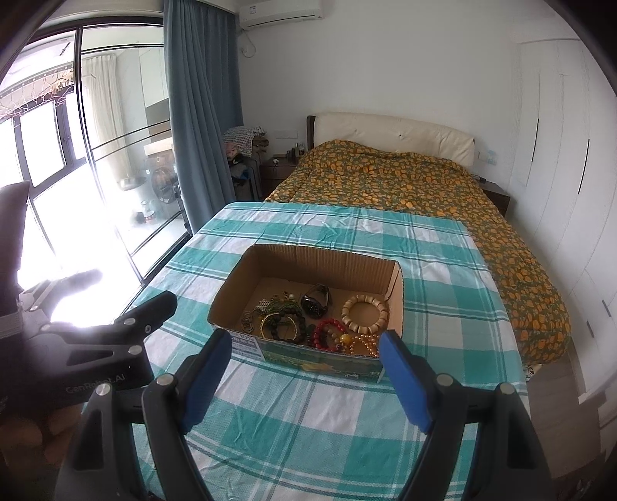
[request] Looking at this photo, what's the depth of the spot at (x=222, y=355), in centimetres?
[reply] It's 11.1 cm away.
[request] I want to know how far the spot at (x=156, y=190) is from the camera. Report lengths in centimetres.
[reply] Somewhere near 225.2 cm.
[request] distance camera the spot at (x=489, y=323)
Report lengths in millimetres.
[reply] It's about 376 mm away.
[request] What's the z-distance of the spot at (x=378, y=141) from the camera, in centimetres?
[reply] 197.2 cm, roughly.
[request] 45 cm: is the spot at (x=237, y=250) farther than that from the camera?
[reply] Yes.
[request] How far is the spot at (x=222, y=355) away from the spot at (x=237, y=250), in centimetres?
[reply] My estimate is 54.0 cm.
